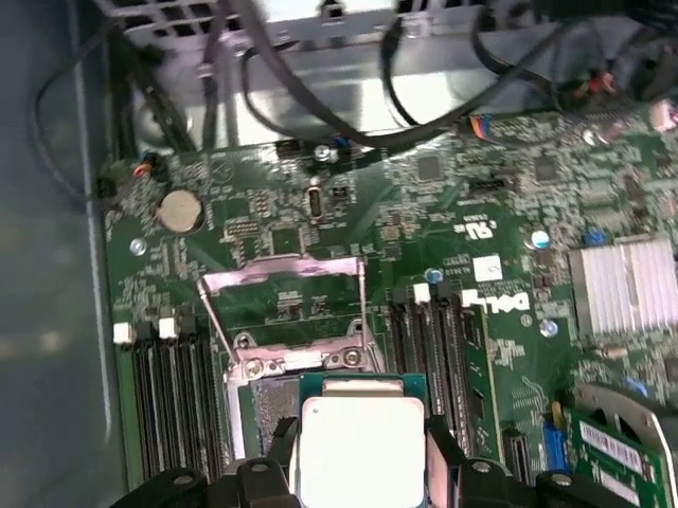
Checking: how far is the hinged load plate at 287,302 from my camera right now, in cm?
about 20.4 centimeters
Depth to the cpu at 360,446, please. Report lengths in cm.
about 14.2 centimeters
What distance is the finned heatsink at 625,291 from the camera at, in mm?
about 196 millimeters
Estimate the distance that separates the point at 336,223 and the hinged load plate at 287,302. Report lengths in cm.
about 4.5 centimeters
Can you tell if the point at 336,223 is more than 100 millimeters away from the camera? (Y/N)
Y
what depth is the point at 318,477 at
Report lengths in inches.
about 5.6 inches
